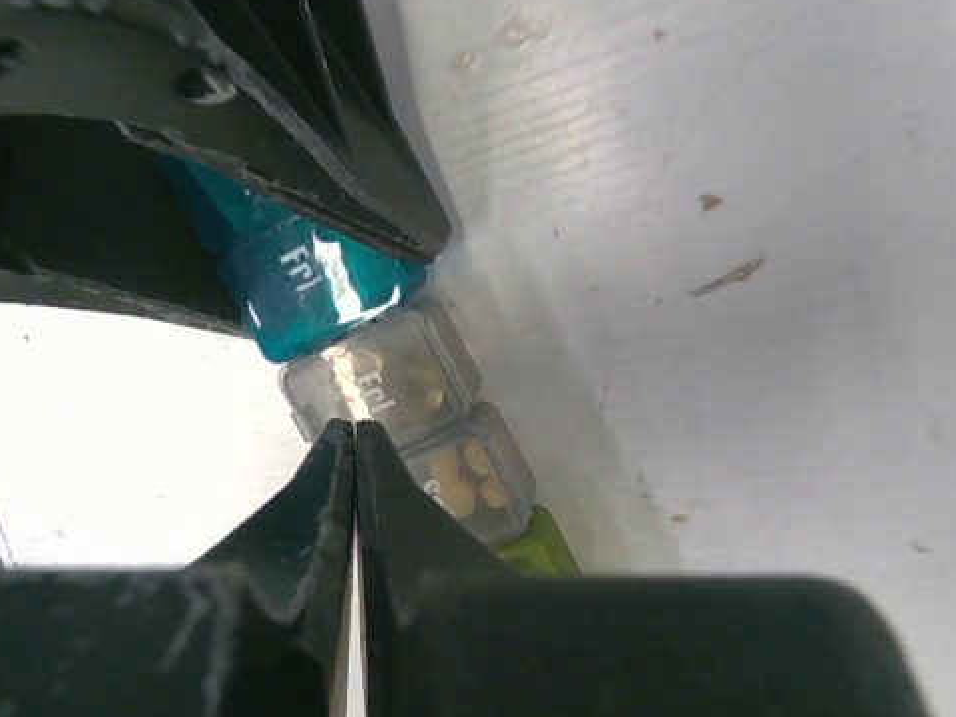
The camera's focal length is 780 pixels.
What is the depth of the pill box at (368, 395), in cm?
18.3
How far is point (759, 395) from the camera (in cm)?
16.6
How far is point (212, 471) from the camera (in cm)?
22.3
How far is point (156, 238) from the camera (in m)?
0.167
